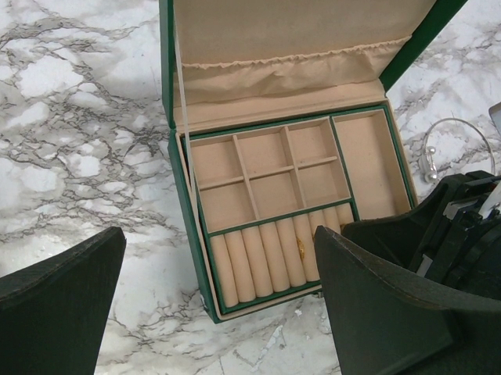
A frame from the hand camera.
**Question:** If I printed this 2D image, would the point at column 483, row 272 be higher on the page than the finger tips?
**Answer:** no

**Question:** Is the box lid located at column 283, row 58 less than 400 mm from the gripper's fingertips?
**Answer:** yes

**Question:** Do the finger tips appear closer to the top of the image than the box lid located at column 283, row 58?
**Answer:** no

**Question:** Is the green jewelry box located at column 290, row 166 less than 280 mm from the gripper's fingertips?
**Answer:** yes

